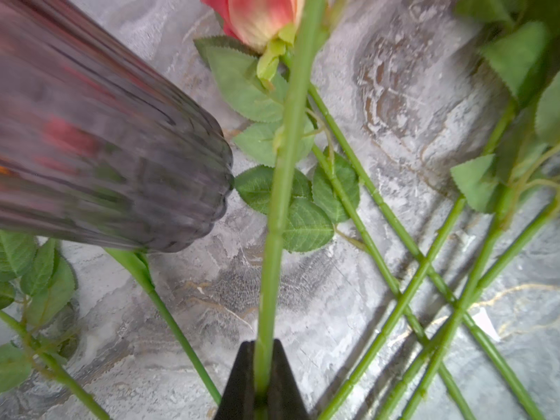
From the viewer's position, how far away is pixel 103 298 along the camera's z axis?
178 millimetres

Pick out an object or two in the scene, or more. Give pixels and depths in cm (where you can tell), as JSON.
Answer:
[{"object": "pink rose", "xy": [258, 18], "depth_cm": 13.2}, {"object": "purple vase", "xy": [75, 145], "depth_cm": 7.1}, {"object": "green stem", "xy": [285, 163]}]

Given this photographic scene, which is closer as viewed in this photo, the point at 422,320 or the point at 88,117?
the point at 88,117

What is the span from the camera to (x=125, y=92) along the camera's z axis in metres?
0.078

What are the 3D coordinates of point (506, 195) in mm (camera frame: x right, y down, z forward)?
(124, -7, 142)

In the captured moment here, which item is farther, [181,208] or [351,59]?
[351,59]

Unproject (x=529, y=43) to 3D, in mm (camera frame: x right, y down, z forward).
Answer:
(133, -84, 140)

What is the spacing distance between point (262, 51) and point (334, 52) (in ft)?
0.188

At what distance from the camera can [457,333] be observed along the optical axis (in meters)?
0.151

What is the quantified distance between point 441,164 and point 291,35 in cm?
12.0

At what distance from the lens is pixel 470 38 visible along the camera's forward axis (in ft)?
0.547

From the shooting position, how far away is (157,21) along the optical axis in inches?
7.70

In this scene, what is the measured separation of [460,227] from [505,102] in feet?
0.259

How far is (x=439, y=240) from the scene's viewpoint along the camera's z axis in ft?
0.485

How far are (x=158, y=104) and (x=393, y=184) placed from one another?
14.5cm

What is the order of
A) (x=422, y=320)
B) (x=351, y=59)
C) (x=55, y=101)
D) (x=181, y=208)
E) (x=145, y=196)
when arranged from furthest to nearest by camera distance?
(x=351, y=59) → (x=422, y=320) → (x=181, y=208) → (x=145, y=196) → (x=55, y=101)

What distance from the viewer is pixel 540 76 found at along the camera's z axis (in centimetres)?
14.1

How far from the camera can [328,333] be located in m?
0.158
